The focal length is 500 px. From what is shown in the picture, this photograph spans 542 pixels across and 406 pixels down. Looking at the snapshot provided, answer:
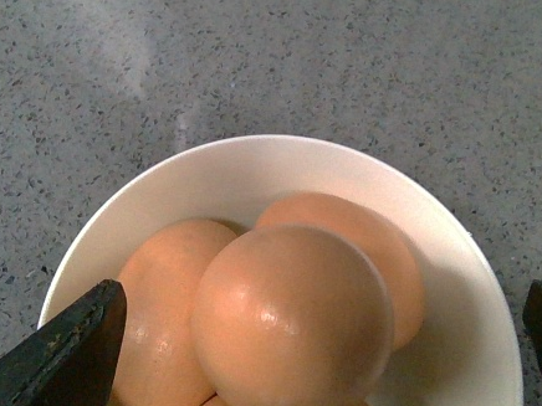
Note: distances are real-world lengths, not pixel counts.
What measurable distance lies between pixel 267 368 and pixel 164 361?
0.135 ft

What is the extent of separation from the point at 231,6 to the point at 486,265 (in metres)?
0.187

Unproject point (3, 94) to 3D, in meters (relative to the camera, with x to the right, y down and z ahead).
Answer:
(-0.117, -0.047, 0.214)

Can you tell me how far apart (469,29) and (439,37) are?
20mm

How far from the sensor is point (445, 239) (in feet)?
0.461

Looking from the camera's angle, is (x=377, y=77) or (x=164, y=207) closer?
(x=164, y=207)

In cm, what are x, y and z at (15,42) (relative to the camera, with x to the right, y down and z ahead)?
(-12.1, -7.6, 23.1)

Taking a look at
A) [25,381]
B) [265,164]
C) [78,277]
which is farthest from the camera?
[265,164]

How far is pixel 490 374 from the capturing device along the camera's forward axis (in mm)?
125

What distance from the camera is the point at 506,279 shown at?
185 mm

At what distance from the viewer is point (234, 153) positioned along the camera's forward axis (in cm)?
14.8

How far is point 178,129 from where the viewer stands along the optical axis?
210 mm

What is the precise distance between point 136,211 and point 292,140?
0.165ft

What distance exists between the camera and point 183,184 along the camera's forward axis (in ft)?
0.481

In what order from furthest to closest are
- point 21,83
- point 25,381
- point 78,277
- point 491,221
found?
point 21,83
point 491,221
point 78,277
point 25,381

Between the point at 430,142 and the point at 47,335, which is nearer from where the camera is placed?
the point at 47,335

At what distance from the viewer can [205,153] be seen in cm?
14.6

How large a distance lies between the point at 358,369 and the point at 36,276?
12.8 centimetres

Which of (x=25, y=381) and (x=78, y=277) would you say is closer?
(x=25, y=381)

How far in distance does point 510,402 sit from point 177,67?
0.186 metres

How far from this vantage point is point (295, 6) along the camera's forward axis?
0.844 ft

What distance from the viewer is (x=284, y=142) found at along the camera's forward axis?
0.490 ft

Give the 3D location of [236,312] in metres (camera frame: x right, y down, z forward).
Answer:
(-0.006, 0.020, 0.094)
